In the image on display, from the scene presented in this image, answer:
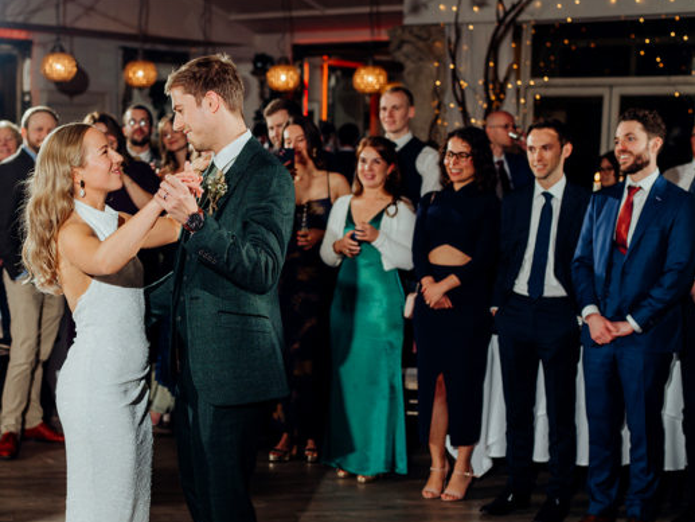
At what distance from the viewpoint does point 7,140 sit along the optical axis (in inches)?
225

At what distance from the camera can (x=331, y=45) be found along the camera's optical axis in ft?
46.0

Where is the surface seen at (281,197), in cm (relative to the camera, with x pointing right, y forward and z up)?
(-16, 257, 16)

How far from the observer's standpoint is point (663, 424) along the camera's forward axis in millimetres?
4298

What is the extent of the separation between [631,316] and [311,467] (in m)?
1.79

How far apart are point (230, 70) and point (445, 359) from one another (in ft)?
7.34

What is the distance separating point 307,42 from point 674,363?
1023 centimetres

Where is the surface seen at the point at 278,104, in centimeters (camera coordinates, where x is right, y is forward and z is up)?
(-35, 528, 78)

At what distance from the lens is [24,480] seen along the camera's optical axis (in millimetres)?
4532

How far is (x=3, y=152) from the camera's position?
18.9 ft

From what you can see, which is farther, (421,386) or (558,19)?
(558,19)

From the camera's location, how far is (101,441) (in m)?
2.63

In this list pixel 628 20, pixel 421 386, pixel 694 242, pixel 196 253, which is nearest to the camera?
pixel 196 253

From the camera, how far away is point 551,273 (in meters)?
4.17

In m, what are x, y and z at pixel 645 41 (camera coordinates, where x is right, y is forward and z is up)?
(2.76, 10.23, 2.04)

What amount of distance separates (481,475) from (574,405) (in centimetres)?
83

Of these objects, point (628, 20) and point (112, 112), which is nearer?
point (628, 20)

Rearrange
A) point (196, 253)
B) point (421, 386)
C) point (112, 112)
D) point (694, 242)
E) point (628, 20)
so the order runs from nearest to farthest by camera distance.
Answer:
point (196, 253)
point (694, 242)
point (421, 386)
point (628, 20)
point (112, 112)

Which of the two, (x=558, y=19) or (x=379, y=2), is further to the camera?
(x=379, y=2)

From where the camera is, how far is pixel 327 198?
16.6 feet

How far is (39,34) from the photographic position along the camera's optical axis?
1143cm

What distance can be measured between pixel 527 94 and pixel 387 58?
333cm

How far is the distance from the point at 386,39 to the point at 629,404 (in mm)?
10103
